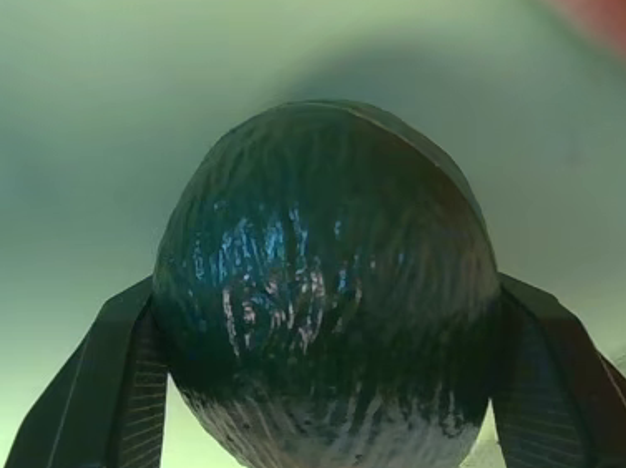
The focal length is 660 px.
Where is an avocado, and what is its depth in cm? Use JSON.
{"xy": [327, 282], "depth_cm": 9.3}
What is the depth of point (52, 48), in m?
0.131
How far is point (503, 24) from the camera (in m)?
0.139
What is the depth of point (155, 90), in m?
0.136
